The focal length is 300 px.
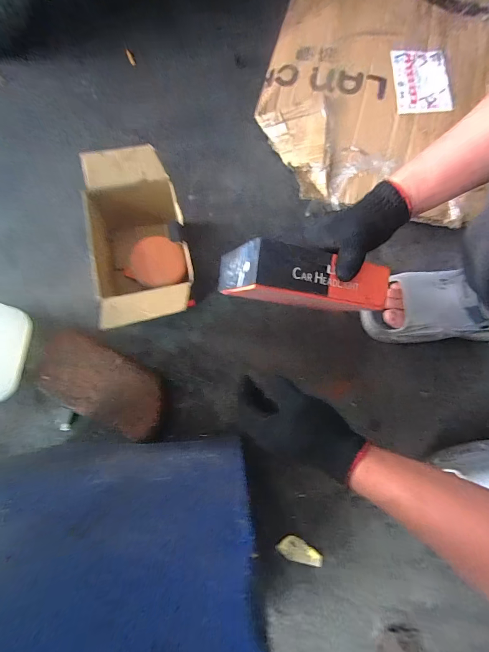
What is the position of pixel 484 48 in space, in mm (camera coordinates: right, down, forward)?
(517, -596, 639)

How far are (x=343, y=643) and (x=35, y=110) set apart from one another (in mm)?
1182

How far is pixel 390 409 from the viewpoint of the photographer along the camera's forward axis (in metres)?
0.534

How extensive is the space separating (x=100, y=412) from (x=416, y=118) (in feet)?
2.631

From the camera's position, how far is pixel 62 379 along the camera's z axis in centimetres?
49.2

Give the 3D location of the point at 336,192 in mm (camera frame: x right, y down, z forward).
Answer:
(184, -267, 596)

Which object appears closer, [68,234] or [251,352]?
[251,352]

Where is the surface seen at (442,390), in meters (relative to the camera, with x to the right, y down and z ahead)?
(0.364, 0.118, 0.546)

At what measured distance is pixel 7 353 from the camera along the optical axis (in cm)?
51.4

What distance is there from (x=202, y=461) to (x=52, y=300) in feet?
1.494

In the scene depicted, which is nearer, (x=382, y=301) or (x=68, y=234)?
(x=382, y=301)

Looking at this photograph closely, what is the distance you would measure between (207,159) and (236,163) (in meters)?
0.064

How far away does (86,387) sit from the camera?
0.489m

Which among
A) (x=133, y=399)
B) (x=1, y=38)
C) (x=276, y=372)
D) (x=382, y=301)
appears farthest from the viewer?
(x=1, y=38)

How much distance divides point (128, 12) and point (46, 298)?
3.127 ft

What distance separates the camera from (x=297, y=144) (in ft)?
1.982

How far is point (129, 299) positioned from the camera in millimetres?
433

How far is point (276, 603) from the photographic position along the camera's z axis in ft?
1.547

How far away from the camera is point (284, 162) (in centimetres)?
62.5

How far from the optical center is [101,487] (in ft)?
0.896

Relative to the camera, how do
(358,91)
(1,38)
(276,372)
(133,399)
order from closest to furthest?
(133,399) < (276,372) < (358,91) < (1,38)

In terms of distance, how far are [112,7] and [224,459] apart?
1.254 m

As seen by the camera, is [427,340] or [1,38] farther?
[1,38]
